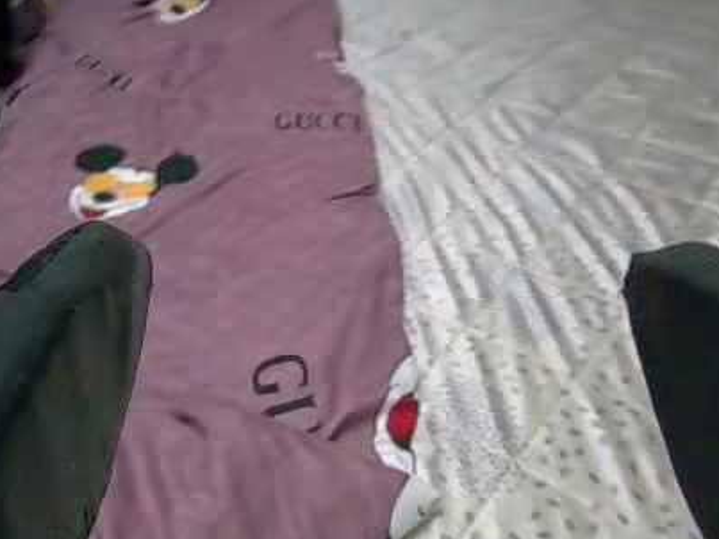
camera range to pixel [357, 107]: 85.5 cm
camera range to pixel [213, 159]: 78.7 cm
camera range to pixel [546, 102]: 91.5 cm
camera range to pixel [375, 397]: 52.5 cm
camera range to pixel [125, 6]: 108.4 cm
